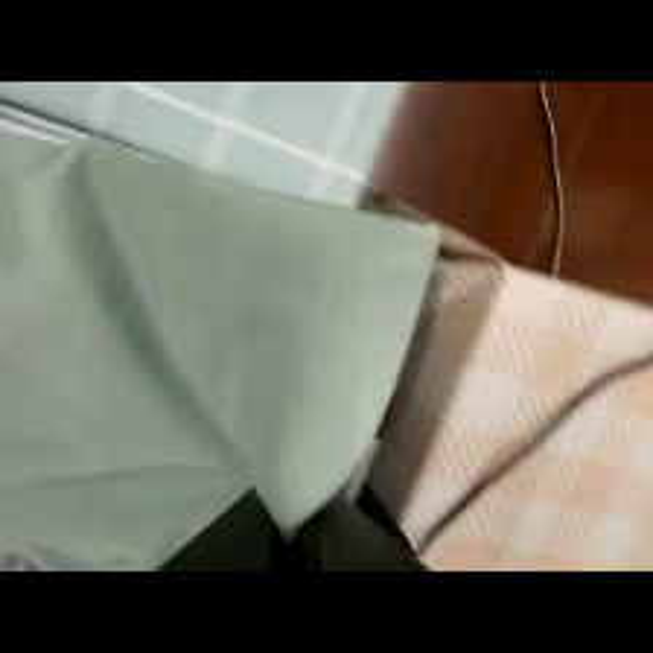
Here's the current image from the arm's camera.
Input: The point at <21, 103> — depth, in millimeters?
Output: That's 299 millimeters.
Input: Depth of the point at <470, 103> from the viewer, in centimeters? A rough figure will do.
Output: 36 centimeters.
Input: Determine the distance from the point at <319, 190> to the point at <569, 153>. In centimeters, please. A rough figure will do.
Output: Close to 16 centimeters.
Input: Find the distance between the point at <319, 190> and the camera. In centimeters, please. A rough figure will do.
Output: The depth is 35 centimeters.
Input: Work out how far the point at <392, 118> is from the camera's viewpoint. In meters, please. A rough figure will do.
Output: Roughly 0.35 meters from the viewpoint.
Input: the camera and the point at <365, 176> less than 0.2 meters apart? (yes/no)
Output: no
